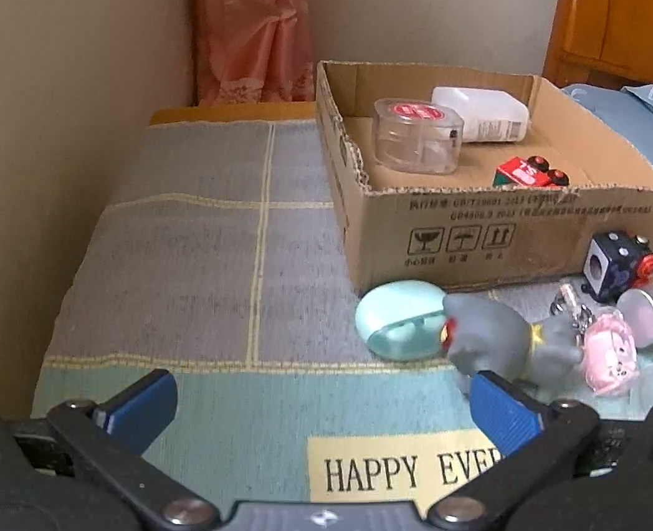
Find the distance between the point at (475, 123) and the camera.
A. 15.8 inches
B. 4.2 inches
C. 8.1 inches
A. 15.8 inches
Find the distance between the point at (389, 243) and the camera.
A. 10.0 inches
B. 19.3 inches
A. 10.0 inches
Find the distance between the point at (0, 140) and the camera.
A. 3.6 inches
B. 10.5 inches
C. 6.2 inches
B. 10.5 inches
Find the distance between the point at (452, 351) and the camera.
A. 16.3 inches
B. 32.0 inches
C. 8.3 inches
C. 8.3 inches
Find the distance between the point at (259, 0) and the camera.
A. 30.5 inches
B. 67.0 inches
A. 30.5 inches
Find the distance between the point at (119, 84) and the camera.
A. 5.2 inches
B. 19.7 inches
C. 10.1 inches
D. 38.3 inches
B. 19.7 inches
